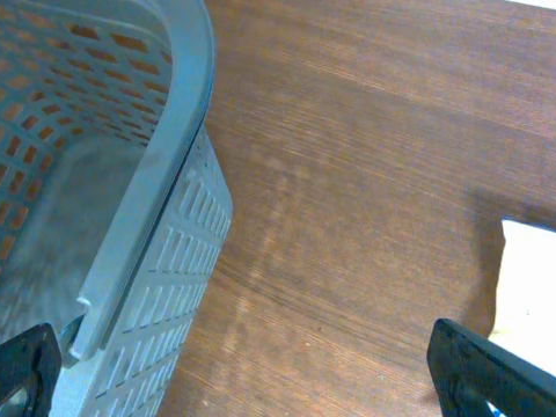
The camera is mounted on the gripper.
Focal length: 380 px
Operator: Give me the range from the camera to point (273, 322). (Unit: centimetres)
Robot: Somewhere near 40.2 centimetres.
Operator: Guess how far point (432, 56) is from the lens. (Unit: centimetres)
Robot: The camera is 45.1 centimetres from point (432, 56).
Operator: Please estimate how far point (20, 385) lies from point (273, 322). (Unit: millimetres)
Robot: 341 millimetres
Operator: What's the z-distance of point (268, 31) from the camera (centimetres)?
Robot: The depth is 48.4 centimetres.
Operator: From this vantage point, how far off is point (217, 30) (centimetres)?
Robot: That's 49.4 centimetres.
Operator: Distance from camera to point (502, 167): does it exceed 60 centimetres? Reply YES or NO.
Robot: NO
